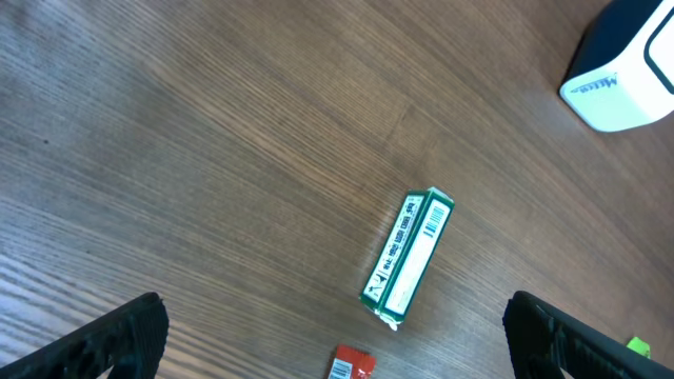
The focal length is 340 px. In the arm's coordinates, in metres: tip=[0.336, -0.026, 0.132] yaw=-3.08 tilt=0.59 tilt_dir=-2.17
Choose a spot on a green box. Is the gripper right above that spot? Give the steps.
Green box: pixel (392, 285)
Spot straight below the gripper: (253, 239)
Gap right in the picture ≈ 0.089 m
Gap up in the picture ≈ -0.033 m
Picture right, in the arm's axes = (cos(yaw), sin(yaw)) = (cos(-3.08), sin(-3.08)) = (-0.998, -0.062)
Picture up, in the arm's axes = (-sin(yaw), cos(yaw)) = (0.062, -0.998)
Move = gap right * picture right + gap up * picture up = 0.089 * (-0.998, -0.062) + (-0.033) * (0.062, -0.998) = (-0.091, 0.027) m
Target = tip + move = (0.336, -0.026) + (-0.091, 0.027) = (0.245, 0.001) m
Distance to move = sqrt((-0.091)^2 + 0.027^2) = 0.095 m
Lined up (within 0.02 m)? 0.095 >= 0.02, so no
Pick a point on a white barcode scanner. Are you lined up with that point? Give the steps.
White barcode scanner: pixel (616, 90)
Spot straight below the gripper: (253, 239)
Gap right in the picture ≈ 0.315 m
Gap up in the picture ≈ 0.128 m
Picture right, in the arm's axes = (cos(yaw), sin(yaw)) = (cos(-3.08), sin(-3.08)) = (-0.998, -0.062)
Picture up, in the arm's axes = (-sin(yaw), cos(yaw)) = (0.062, -0.998)
Move = gap right * picture right + gap up * picture up = 0.315 * (-0.998, -0.062) + 0.128 * (0.062, -0.998) = (-0.306, -0.147) m
Target = tip + move = (0.336, -0.026) + (-0.306, -0.147) = (0.030, -0.173) m
Distance to move = sqrt((-0.306)^2 + (-0.147)^2) = 0.339 m
Lined up (within 0.02 m)? 0.339 >= 0.02, so no
